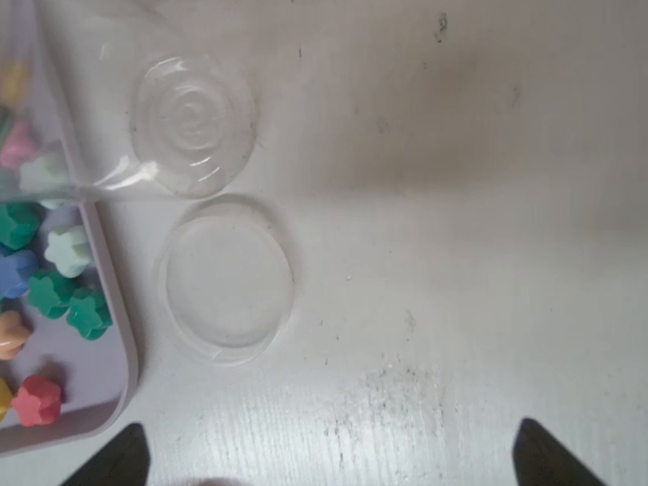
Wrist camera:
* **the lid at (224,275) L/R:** left
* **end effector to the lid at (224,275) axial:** 9.2 centimetres
